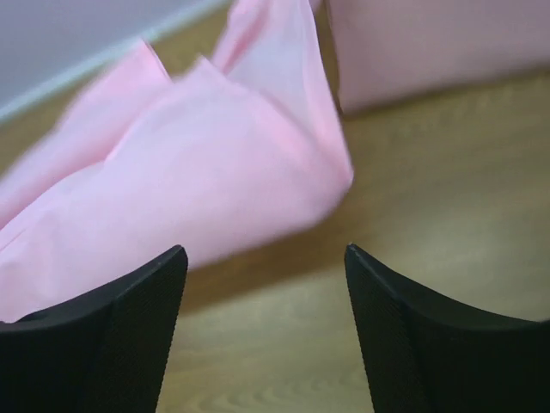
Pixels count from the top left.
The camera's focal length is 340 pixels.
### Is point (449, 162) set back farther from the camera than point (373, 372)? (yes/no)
yes

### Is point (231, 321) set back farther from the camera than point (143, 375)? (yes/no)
yes

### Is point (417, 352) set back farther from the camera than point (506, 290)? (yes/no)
no

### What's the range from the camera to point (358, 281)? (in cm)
11.7 centimetres

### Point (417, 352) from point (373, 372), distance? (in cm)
4.0 centimetres

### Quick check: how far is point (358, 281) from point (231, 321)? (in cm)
28.0 centimetres

